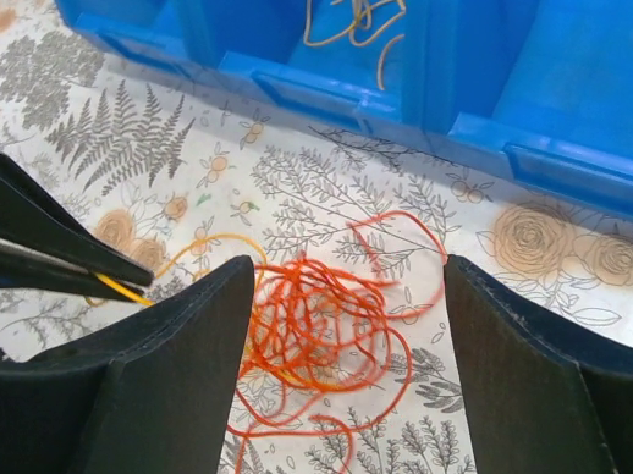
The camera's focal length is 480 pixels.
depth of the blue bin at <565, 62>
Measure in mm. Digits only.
274

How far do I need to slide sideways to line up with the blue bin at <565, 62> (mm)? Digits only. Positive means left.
-123

